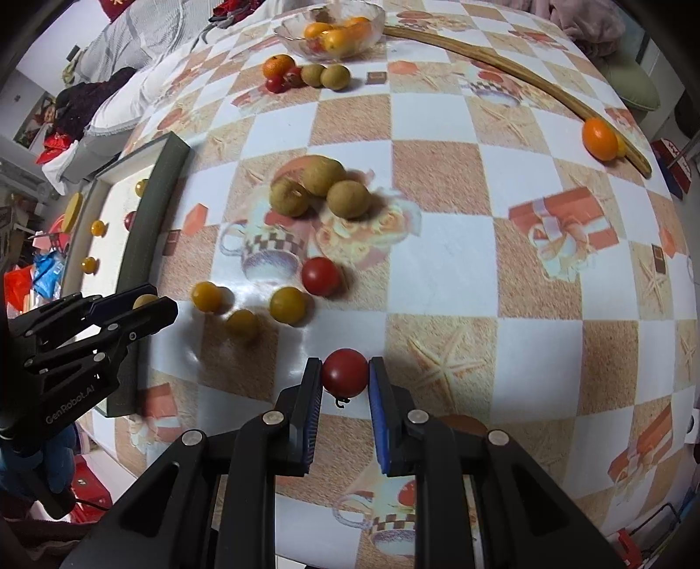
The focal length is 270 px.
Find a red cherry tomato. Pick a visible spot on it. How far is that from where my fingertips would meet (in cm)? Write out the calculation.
Where the fingertips would meet: pixel (345, 373), depth: about 12.9 cm
Red cherry tomato: pixel (319, 271), depth: about 14.7 cm
Forward = object depth - fingertip depth = 14.7 - 12.9 = 1.8 cm
Right of the fingertips: about -1.4 cm
Down from the fingertips: about -5.1 cm
Total distance = sqrt(forward^2 + right^2 + down^2) = sqrt(1.8^2 + (-1.4)^2 + (-5.1)^2) = 5.6 cm
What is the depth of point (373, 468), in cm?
13.7
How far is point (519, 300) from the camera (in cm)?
13.5
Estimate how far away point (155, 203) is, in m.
0.20
